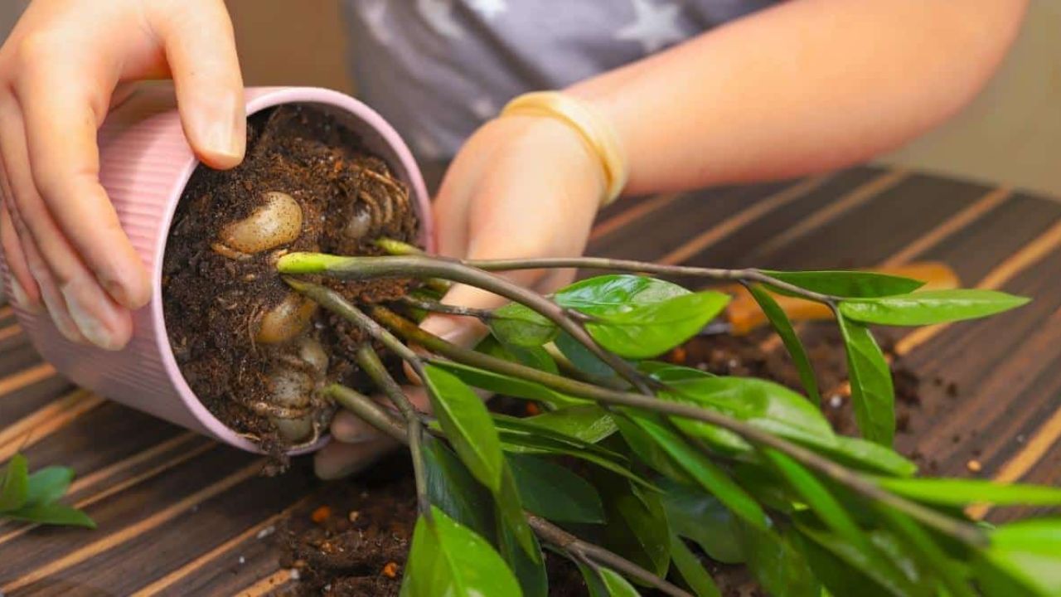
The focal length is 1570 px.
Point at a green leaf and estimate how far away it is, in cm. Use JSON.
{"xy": [932, 306], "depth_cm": 52.8}
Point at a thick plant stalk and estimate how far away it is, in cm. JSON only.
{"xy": [686, 414], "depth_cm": 48.2}
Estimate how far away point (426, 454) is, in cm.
53.9
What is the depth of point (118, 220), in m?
0.580
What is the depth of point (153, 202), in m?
0.586
